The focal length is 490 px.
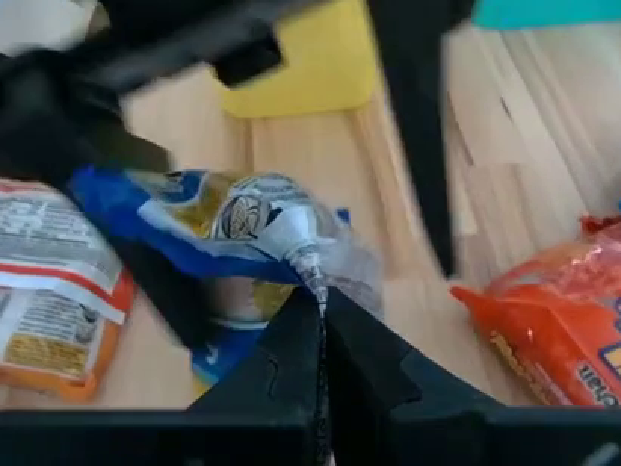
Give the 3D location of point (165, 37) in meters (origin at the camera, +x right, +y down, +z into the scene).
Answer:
(-0.039, -0.052, 0.127)

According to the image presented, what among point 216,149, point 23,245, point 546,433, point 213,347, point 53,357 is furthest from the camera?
point 216,149

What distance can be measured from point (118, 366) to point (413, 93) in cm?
21.8

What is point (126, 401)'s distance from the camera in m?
0.247

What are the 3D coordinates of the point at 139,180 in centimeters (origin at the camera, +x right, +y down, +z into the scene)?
(-4.5, -1.4, 12.5)

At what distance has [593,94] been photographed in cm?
36.7

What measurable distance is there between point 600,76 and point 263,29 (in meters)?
0.343

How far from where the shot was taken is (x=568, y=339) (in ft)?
0.746

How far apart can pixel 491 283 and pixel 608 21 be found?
28.7 centimetres

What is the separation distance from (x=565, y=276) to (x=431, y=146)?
172 mm

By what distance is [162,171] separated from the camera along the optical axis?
14.6cm

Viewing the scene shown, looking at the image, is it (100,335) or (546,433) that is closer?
(546,433)

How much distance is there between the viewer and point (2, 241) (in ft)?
0.835

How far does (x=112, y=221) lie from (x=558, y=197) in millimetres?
287

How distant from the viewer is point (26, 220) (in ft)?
0.866

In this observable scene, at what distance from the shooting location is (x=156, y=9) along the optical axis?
11.7 centimetres

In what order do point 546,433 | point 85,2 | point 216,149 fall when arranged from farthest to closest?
point 85,2, point 216,149, point 546,433

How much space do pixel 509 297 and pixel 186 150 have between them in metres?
0.221

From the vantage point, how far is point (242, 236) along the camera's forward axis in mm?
114

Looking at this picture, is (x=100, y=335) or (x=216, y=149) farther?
(x=216, y=149)

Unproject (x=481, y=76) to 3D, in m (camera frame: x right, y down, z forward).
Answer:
(0.128, -0.118, 0.376)

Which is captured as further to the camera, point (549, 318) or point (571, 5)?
point (571, 5)

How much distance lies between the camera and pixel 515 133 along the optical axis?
34.6cm
